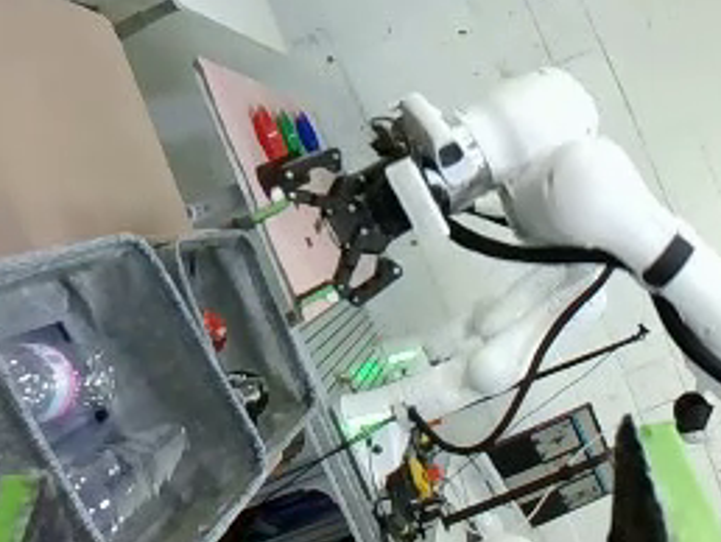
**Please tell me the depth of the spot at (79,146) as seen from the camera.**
approximately 37.7in

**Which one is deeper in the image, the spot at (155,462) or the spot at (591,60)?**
the spot at (591,60)

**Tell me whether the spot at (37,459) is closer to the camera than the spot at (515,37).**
yes

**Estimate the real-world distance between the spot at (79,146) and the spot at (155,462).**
approximately 13.1in

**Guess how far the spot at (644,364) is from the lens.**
approximately 132.8in

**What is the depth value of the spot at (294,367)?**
approximately 45.9in

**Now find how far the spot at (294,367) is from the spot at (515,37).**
approximately 108.2in

